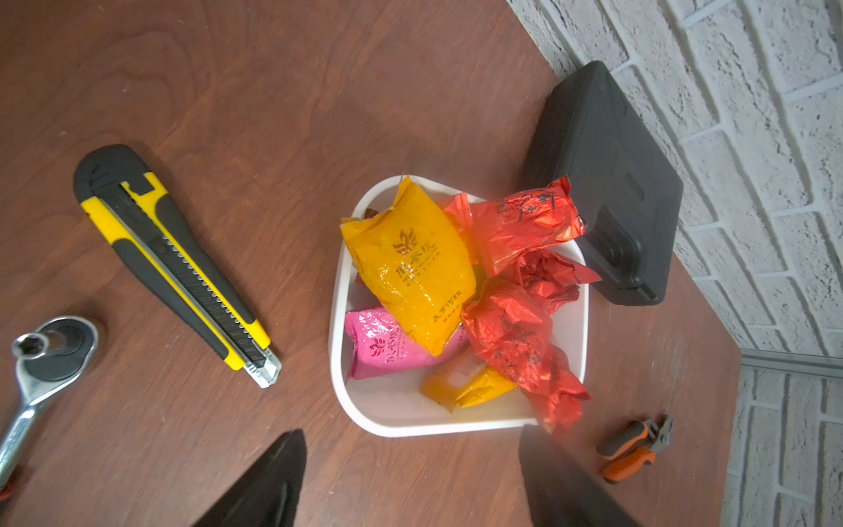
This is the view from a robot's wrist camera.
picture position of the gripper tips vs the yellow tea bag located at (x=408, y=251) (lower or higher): lower
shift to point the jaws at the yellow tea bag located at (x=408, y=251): left: 0.005 m, up: 0.015 m
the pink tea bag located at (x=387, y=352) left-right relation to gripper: left
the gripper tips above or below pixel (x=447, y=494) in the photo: above
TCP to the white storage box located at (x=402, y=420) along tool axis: 0.074 m
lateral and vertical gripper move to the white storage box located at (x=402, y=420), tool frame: left: 0.009 m, down: 0.090 m
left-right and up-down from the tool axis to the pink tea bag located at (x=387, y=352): left: 0.022 m, down: 0.068 m
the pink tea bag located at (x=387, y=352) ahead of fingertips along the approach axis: 0.113 m
